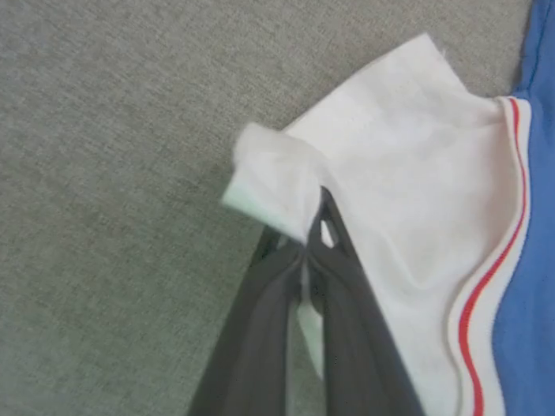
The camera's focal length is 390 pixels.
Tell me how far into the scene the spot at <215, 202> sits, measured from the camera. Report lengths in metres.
0.124 metres
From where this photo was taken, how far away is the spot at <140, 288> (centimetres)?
11.8 centimetres
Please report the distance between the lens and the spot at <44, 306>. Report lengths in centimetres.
11.0 centimetres
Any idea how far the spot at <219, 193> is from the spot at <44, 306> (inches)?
2.3 inches
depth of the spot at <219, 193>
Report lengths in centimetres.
12.4 centimetres
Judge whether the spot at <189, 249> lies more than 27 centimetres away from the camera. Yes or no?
no
